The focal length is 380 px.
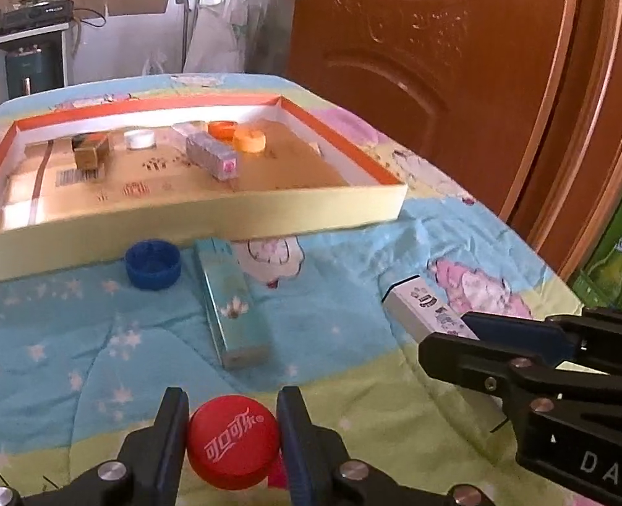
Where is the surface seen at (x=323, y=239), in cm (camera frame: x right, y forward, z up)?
(0.8, 25.0, 0.9)

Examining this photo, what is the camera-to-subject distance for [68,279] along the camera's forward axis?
0.175 metres

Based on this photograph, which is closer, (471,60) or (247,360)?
(247,360)

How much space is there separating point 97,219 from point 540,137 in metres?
0.661

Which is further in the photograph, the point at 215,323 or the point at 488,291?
the point at 488,291

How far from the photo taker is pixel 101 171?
0.265 metres

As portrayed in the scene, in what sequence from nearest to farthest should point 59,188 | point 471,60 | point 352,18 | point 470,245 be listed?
point 59,188 < point 470,245 < point 471,60 < point 352,18

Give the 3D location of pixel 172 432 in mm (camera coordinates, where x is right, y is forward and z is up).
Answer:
(-34, 85, -46)

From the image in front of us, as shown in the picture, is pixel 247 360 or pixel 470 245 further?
pixel 470 245

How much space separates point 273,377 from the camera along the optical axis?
0.160 m

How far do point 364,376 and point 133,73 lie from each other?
2137 mm

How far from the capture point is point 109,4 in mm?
1507

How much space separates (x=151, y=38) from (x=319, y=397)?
2163mm

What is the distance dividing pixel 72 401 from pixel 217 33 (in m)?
1.531

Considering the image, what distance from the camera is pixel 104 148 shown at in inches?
10.81

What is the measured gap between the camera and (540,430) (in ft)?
0.253

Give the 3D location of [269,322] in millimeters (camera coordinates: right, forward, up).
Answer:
(-20, 185, -34)

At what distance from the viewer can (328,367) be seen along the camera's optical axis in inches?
6.71

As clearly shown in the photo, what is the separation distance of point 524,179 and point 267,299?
597 mm

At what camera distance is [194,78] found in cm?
60.4

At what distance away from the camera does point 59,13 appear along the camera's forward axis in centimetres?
106.9

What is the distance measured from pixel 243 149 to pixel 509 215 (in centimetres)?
53.4

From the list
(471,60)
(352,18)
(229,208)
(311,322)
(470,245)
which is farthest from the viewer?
(352,18)
